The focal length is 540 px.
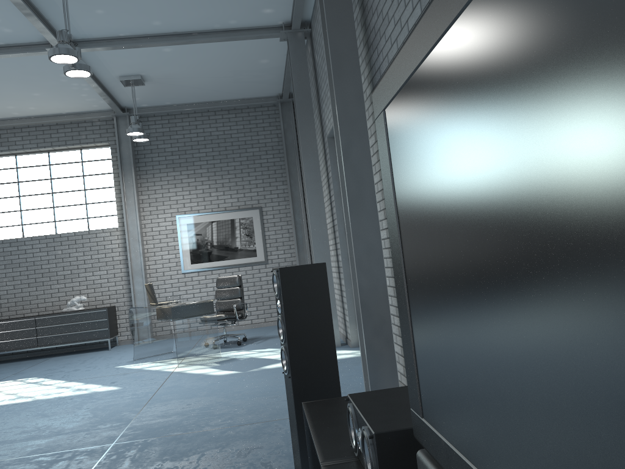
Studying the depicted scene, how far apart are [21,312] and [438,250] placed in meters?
9.79

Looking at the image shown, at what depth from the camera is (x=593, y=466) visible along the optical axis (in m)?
0.50

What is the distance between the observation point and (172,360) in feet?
22.6

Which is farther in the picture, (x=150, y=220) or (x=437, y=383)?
(x=150, y=220)

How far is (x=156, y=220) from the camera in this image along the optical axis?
30.9ft

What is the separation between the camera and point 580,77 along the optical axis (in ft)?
1.48

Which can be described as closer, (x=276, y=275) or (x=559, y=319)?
(x=559, y=319)

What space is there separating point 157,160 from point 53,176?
1.85 metres

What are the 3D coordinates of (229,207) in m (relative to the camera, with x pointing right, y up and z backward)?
(-1.46, 0.48, -9.55)

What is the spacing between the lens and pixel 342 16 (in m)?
3.81

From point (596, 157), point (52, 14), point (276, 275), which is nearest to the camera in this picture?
point (596, 157)

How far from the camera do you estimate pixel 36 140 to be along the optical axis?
930cm

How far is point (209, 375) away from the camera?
5632mm

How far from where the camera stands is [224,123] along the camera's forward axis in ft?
31.6

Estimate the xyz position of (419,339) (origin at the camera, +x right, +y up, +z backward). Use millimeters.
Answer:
(203, -199, -1023)

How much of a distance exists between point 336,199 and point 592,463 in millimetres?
5903

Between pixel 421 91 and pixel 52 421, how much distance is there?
461 centimetres

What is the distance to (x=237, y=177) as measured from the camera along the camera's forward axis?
31.5 ft

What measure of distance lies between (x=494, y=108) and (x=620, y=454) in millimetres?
368

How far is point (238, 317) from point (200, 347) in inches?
48.8

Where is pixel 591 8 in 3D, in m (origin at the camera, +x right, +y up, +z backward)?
(0.22, 0.18, -0.43)

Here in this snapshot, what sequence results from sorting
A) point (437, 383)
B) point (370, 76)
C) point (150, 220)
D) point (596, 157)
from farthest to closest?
point (150, 220)
point (370, 76)
point (437, 383)
point (596, 157)

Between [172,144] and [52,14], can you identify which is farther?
[172,144]
